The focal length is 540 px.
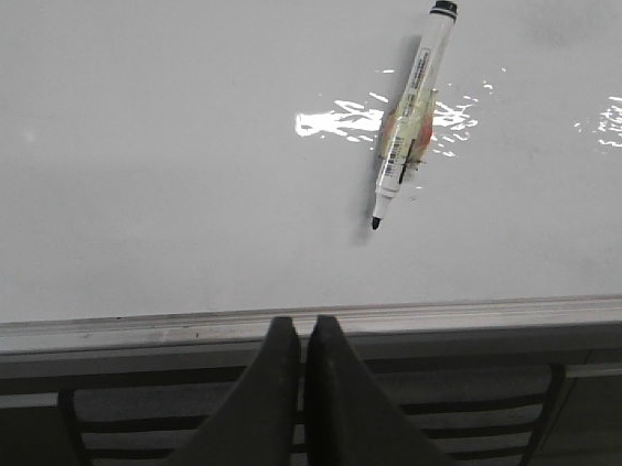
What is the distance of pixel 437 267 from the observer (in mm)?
352

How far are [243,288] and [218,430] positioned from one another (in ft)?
0.889

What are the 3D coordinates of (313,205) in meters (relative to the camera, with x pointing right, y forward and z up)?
(0.002, 0.338, 0.017)

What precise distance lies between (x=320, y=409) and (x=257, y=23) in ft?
0.911

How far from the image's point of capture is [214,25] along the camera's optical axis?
31.6 centimetres

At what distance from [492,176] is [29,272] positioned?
290 millimetres

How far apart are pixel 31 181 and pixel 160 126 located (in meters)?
0.082

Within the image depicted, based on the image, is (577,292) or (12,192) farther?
(577,292)

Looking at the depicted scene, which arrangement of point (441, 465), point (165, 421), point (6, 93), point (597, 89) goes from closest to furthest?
point (441, 465)
point (6, 93)
point (597, 89)
point (165, 421)

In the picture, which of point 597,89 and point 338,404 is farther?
point 597,89

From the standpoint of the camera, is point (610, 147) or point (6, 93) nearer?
point (6, 93)

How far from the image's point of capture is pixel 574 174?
34.8 cm

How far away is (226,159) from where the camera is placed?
32.8 centimetres

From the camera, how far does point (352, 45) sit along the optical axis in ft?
1.062

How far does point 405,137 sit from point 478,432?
1.034 ft

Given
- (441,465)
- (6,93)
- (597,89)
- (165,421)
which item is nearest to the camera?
(441,465)

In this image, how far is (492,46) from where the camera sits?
331 mm

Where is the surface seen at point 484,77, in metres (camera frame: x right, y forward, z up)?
(0.107, 0.334, 0.096)

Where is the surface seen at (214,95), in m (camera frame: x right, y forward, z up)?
(-0.058, 0.322, 0.083)

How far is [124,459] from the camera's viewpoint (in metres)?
0.485

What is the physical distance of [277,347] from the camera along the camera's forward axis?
9.8cm

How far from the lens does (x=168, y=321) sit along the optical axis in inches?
13.36

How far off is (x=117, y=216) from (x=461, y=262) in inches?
8.54
